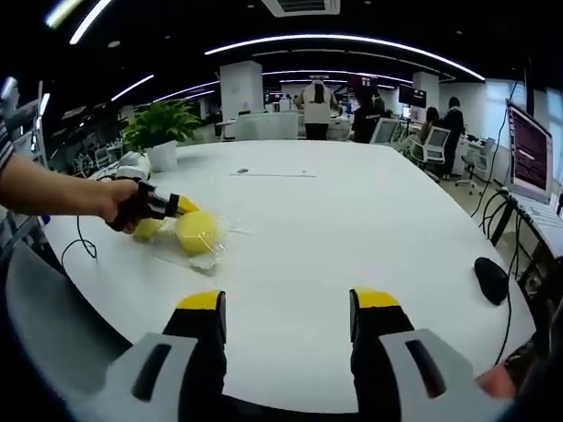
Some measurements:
The real-world distance between the yellow block @ <146, 229> and the spot at pixel <297, 45> is approximately 5100 mm.
Seen from the camera, the yellow block @ <146, 229> lies at a depth of 337 mm.
Of the spot at pixel <272, 128> and the spot at pixel <439, 188>, the one in front from the camera's view is the spot at pixel <439, 188>.
The distance from the camera to the spot at pixel <193, 244> minus the distance to the spot at pixel <316, 365> comes out to 153 mm.
Relative to the camera, the spot at pixel <256, 209> sits at a depth of 423 mm.
